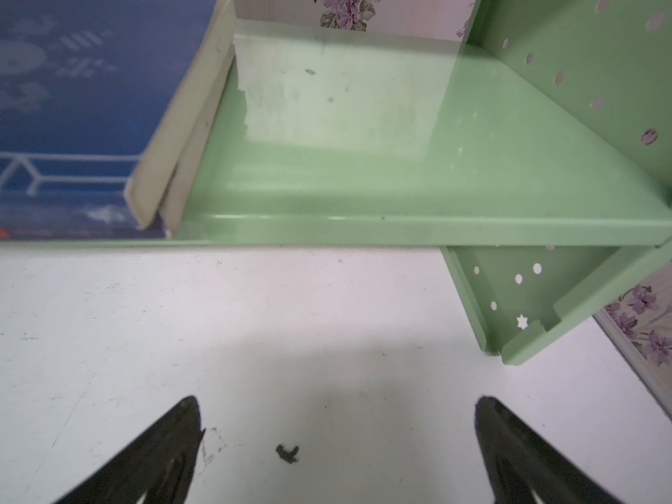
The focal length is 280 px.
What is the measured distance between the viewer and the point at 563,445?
0.166m

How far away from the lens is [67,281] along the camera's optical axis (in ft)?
0.636

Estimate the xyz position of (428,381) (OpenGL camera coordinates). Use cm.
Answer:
(5.8, -7.6, -17.9)

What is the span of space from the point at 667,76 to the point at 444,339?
16.0 cm

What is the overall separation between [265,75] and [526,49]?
0.576 feet

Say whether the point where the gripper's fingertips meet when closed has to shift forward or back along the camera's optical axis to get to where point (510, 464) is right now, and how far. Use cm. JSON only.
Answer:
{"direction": "back", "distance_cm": 2.5}

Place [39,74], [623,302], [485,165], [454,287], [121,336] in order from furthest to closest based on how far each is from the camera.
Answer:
[623,302]
[454,287]
[121,336]
[485,165]
[39,74]

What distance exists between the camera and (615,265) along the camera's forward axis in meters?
0.122

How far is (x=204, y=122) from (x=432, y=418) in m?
0.181

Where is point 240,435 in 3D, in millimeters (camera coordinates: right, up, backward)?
(-51, -91, -151)

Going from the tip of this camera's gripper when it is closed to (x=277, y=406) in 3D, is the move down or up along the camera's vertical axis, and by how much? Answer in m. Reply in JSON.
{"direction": "down", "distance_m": 0.032}

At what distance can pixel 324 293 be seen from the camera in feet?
0.688

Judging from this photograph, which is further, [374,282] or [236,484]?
[374,282]

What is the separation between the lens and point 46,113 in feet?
0.227

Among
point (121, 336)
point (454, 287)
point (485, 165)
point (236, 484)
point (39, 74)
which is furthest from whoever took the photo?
point (454, 287)

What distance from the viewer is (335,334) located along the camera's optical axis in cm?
19.1

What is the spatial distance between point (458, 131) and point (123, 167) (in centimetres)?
12.7

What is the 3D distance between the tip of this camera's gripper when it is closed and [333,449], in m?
0.074

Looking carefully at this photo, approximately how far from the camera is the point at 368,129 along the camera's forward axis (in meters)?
0.119

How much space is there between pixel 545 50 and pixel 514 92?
3.5 cm

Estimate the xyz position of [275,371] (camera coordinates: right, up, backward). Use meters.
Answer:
(-0.037, -0.068, -0.172)

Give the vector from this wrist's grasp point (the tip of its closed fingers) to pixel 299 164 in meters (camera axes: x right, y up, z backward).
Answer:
(-0.012, 0.078, -0.002)

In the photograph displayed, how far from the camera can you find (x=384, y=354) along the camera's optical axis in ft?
0.612

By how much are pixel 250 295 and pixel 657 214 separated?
20.7 centimetres

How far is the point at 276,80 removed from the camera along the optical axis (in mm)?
138

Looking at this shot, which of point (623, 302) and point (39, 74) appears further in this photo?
point (623, 302)

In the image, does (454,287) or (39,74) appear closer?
(39,74)
